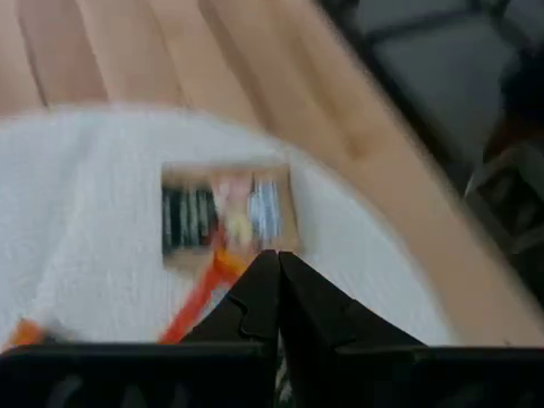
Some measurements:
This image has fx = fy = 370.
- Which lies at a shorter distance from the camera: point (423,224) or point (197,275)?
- Point (197,275)
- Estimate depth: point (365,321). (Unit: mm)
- About 67 mm
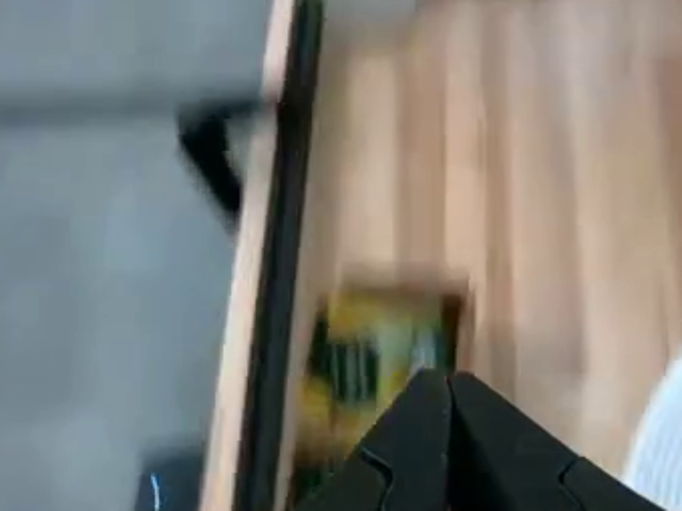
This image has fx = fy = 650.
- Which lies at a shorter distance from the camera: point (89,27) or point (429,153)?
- Point (429,153)
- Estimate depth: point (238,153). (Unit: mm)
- About 503 mm
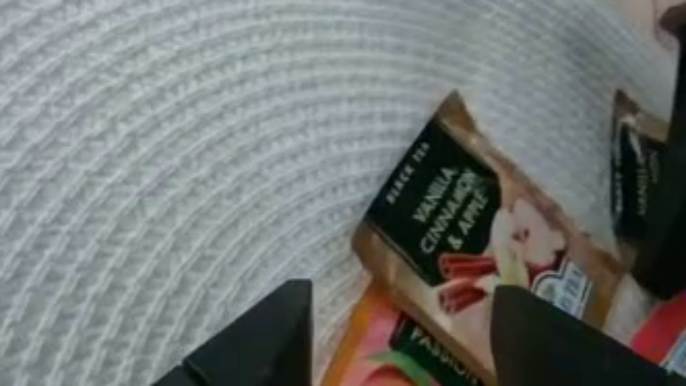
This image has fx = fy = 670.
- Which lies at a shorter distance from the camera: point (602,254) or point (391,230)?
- Point (391,230)
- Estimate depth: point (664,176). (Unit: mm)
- About 190 mm
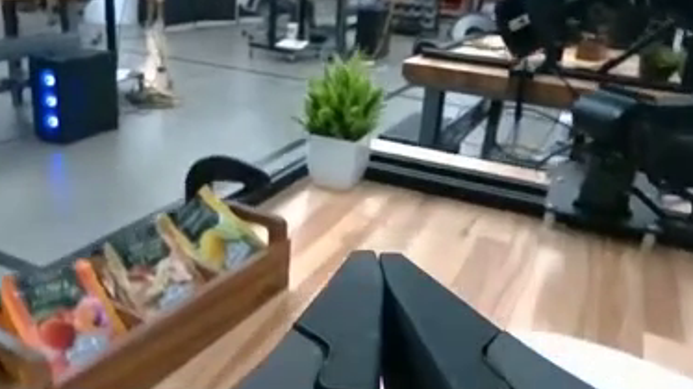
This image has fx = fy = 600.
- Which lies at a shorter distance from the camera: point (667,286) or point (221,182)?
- Point (667,286)
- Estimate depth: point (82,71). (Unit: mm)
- About 3569 mm
